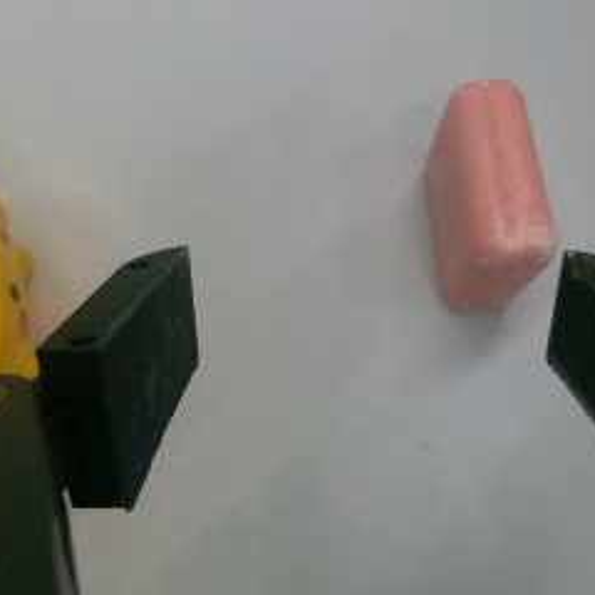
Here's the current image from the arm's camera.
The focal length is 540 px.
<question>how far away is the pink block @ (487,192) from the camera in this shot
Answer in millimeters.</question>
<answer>183 millimeters.</answer>
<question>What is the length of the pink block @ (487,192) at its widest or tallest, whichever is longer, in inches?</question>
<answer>3.4 inches.</answer>
